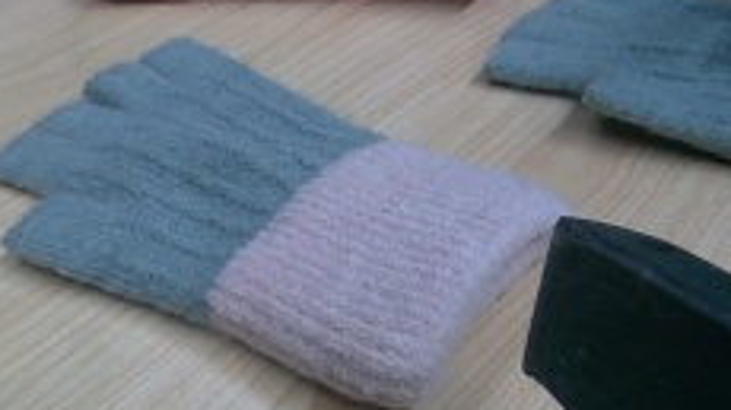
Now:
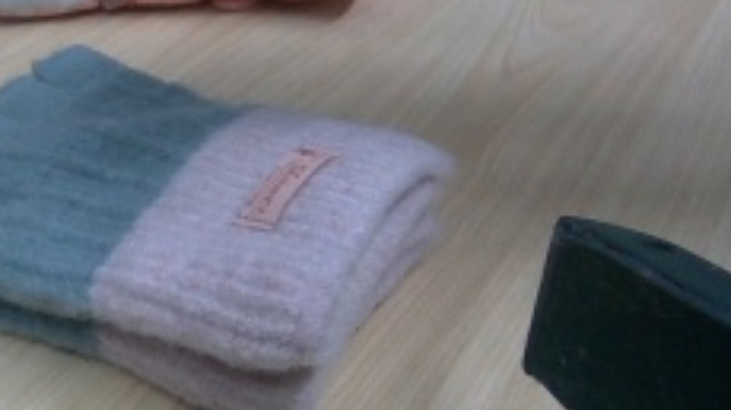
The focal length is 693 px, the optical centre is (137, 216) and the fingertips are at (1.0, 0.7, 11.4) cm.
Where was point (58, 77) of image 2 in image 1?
[167, 69]
